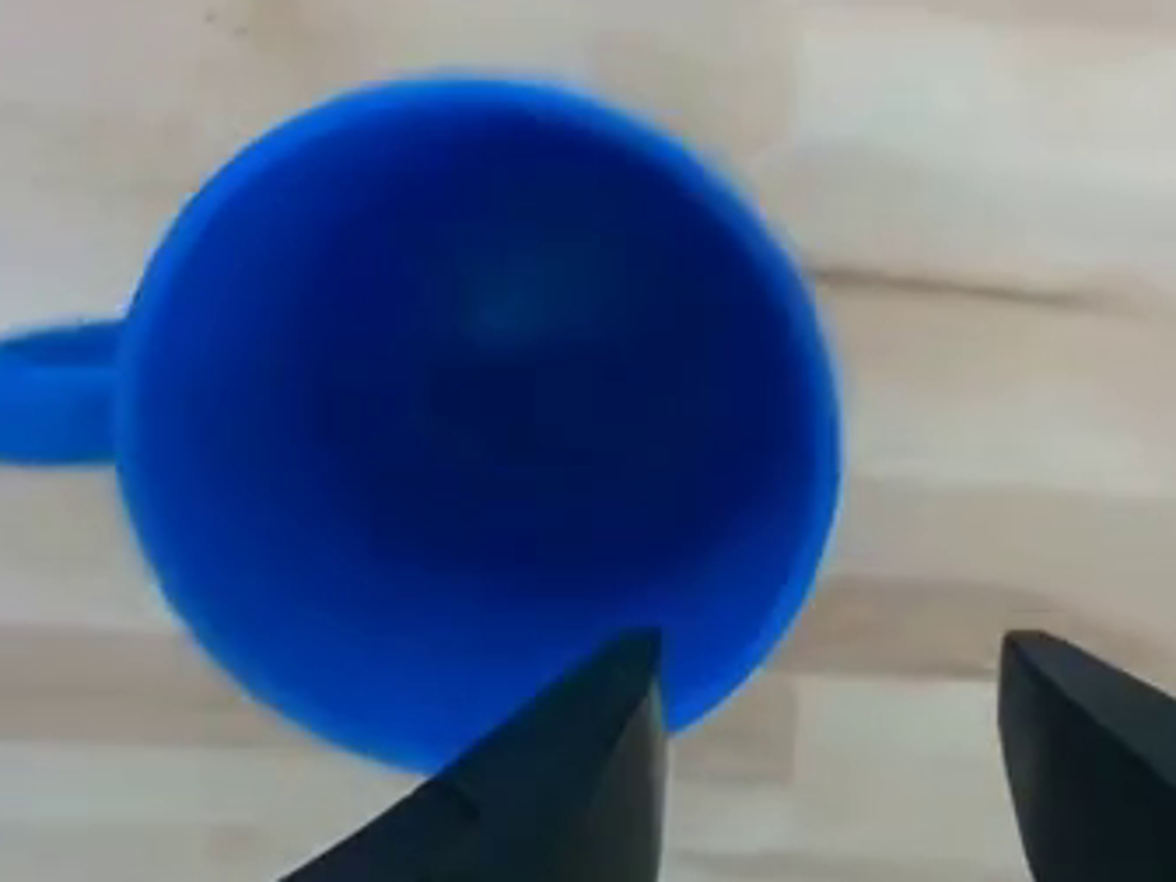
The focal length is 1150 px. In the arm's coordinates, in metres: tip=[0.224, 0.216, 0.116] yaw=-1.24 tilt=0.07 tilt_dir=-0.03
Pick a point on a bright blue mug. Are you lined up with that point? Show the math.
Bright blue mug: pixel (481, 414)
Going straight down, the gripper lands at: (840, 573)
Gap right in the picture ≈ -0.061 m
Gap up in the picture ≈ -0.002 m
Picture right, in the arm's axes = (cos(yaw), sin(yaw)) = (cos(-1.24), sin(-1.24)) = (0.325, -0.946)
Picture up, in the arm's axes = (-sin(yaw), cos(yaw)) = (0.946, 0.325)
Move = gap right × picture right + gap up × picture up = -0.061 × (0.325, -0.946) + (-0.002) × (0.946, 0.325) = (-0.022, 0.057) m
New position = tip + move = (0.224, 0.216) + (-0.022, 0.057) = (0.202, 0.273) m
Length of the move = √((-0.022)² + 0.057²) = 0.061 m
Lined up (within 0.02 m)? 0.061 ≥ 0.02, so no
